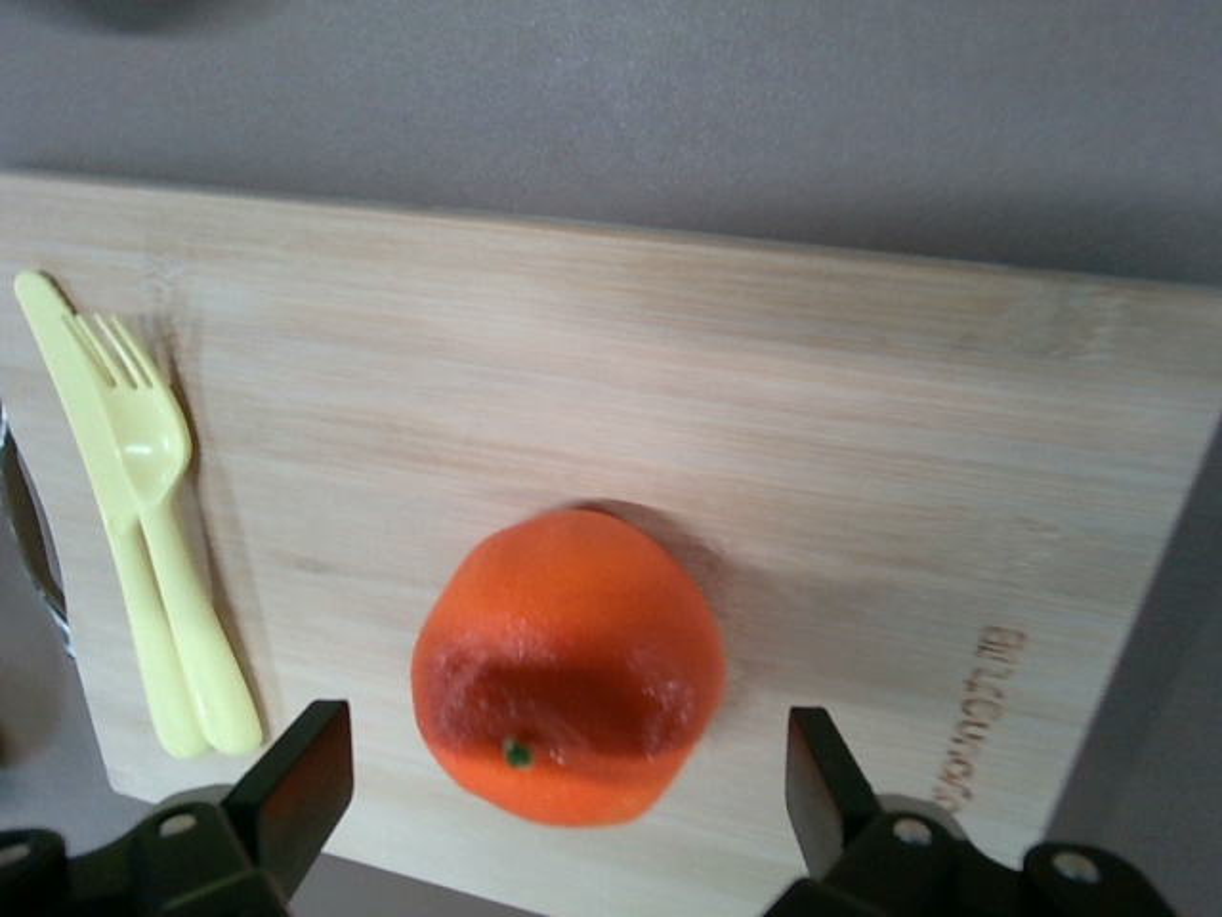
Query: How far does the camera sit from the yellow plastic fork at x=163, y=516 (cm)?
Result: About 22.3 centimetres.
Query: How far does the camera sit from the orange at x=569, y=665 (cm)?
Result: About 15.6 centimetres.
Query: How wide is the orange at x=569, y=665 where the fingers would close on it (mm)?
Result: About 69 millimetres.
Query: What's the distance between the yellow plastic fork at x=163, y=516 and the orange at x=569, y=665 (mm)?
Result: About 147 millimetres.
